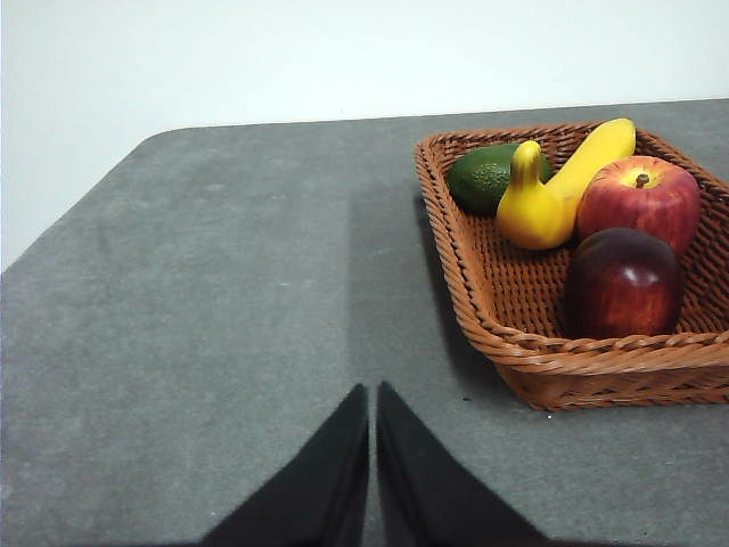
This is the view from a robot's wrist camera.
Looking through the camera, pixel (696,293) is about 12.8 inches away.
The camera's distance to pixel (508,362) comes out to 8.5 inches.
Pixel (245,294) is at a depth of 14.3 inches.
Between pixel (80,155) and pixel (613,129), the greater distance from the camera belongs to pixel (80,155).
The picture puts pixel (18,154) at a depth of 27.7 inches.
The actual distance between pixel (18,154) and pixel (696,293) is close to 31.5 inches.
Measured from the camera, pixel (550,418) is 10.3 inches away.
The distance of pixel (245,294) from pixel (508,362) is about 8.3 inches.
